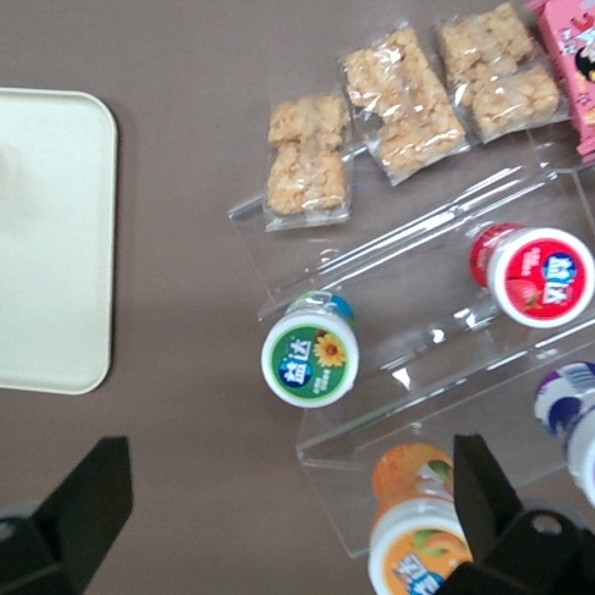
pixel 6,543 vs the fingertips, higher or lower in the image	lower
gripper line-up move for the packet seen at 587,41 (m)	0.19 to the right, 0.17 up
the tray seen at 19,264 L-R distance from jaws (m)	0.27 to the left
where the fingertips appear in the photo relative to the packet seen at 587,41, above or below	below
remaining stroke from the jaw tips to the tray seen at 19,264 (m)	0.34
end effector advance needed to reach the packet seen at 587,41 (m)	0.25
